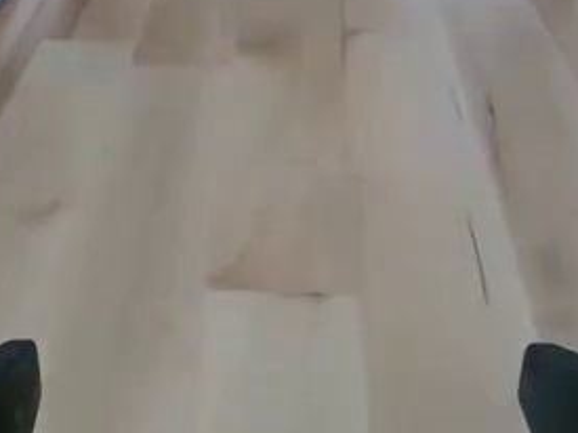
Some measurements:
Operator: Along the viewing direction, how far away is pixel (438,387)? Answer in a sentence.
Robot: Pixel (438,387) has a depth from the camera of 7.4 inches.
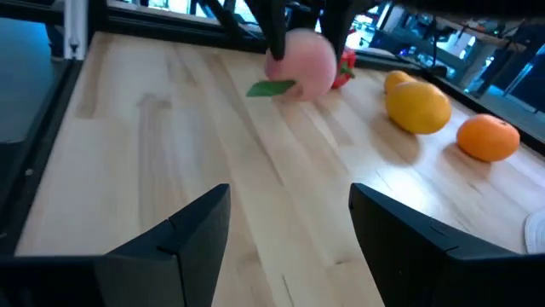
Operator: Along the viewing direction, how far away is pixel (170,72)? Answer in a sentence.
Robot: Pixel (170,72) has a depth from the camera of 15.1 inches.
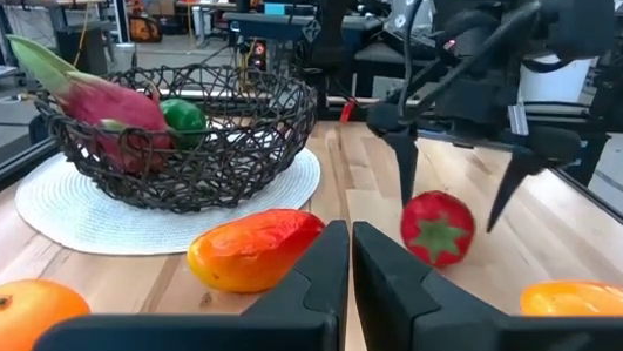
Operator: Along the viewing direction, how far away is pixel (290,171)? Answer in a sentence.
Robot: Pixel (290,171) has a depth from the camera of 19.9 inches.
